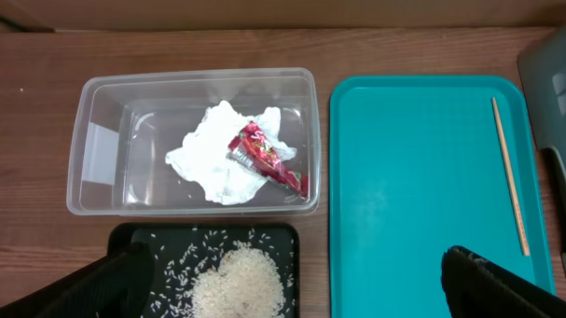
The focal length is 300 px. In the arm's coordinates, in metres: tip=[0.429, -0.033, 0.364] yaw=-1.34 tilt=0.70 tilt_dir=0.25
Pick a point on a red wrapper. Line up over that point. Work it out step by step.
Red wrapper: pixel (254, 153)
Where the gripper would land: (302, 232)
Gap right in the picture ~ -0.068 m
Gap up in the picture ~ 0.108 m
Picture right, in the arm's axes = (cos(yaw), sin(yaw)) = (cos(-1.34), sin(-1.34)) = (0.229, -0.973)
Picture up, in the arm's axes = (-sin(yaw), cos(yaw)) = (0.973, 0.229)
Move = gap right * picture right + gap up * picture up = -0.068 * (0.229, -0.973) + 0.108 * (0.973, 0.229) = (0.090, 0.091) m
Goal = tip + move = (0.429, -0.033) + (0.090, 0.091) = (0.519, 0.058) m
Distance to move = sqrt(0.090**2 + 0.091**2) = 0.128 m
Lined up to begin with (within 0.02 m)? 0.128 >= 0.02, so no
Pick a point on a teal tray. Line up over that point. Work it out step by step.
Teal tray: pixel (420, 192)
Where the gripper would land: (302, 232)
Gap right in the picture ~ 0.178 m
Gap up in the picture ~ 0.060 m
Picture right, in the arm's axes = (cos(yaw), sin(yaw)) = (cos(-1.34), sin(-1.34)) = (0.229, -0.973)
Picture up, in the arm's axes = (-sin(yaw), cos(yaw)) = (0.973, 0.229)
Move = gap right * picture right + gap up * picture up = 0.178 * (0.229, -0.973) + 0.060 * (0.973, 0.229) = (0.099, -0.159) m
Goal = tip + move = (0.429, -0.033) + (0.099, -0.159) = (0.528, -0.192) m
Distance to move = sqrt(0.099**2 + (-0.159)**2) = 0.187 m
Lined up to begin with (within 0.02 m)? 0.187 >= 0.02, so no
